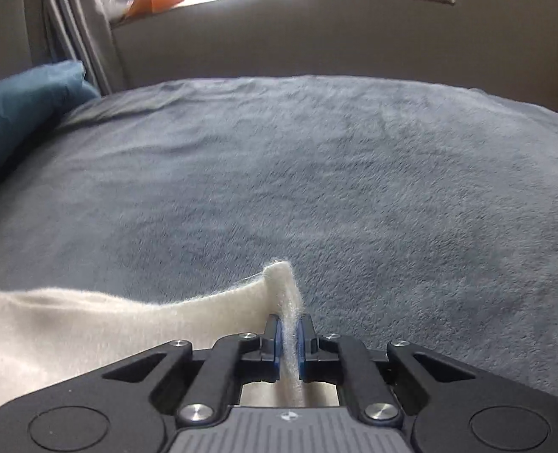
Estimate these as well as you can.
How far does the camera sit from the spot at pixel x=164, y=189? 335 millimetres
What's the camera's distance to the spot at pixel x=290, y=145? 365 millimetres
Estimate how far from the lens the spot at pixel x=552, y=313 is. 177 millimetres
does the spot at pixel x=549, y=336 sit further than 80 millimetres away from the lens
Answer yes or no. yes
